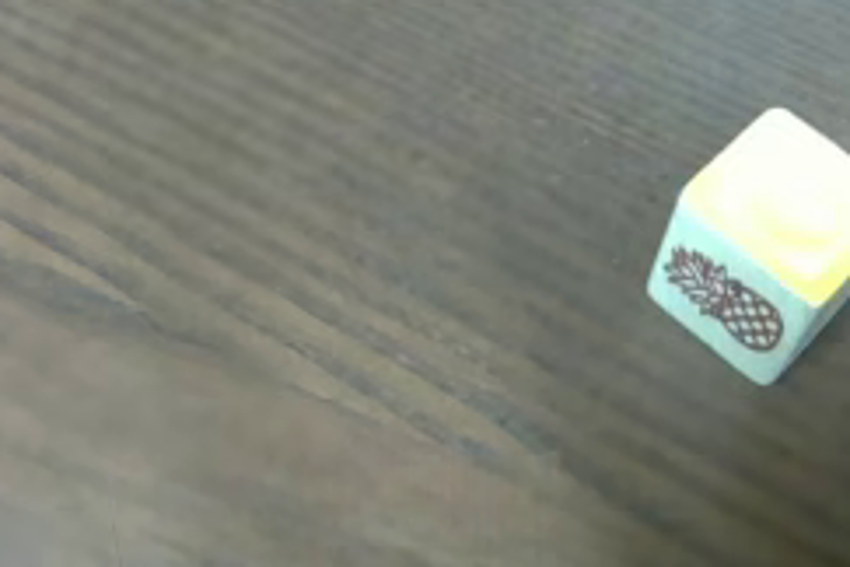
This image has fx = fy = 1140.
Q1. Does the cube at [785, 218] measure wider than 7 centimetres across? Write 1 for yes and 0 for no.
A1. 0

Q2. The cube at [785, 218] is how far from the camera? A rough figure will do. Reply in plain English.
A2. Its depth is about 18 centimetres.

